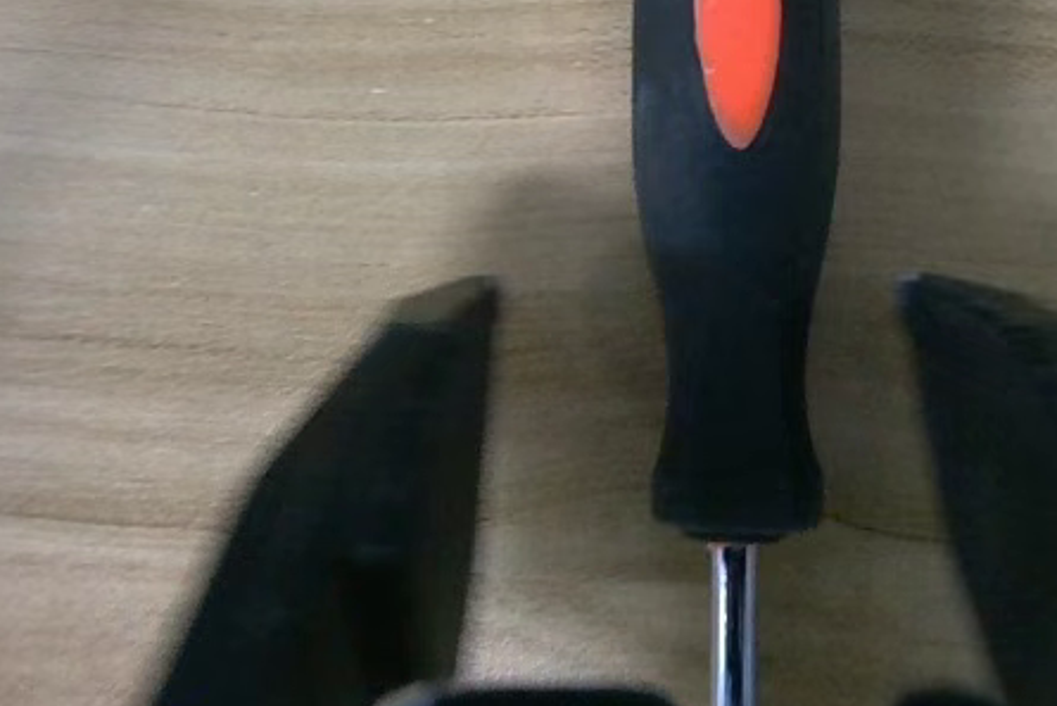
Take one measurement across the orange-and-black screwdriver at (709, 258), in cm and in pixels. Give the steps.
True span ~ 1.9 cm
Opposite edges: (649, 257), (820, 260)
Span in the image = sqrt((820 - 649)**2 + (260 - 257)**2) = 171 px
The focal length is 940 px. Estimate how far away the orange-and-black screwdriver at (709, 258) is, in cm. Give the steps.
Depth = focal length * true span / span in the image = 940 * 1.9 / 171 = 10.4 cm
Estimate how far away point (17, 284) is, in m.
0.127
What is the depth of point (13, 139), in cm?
13.4
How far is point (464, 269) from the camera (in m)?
0.125
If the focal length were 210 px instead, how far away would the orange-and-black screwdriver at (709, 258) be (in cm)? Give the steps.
Depth = focal length * true span / span in the image = 210 * 1.9 / 171 = 2.3 cm
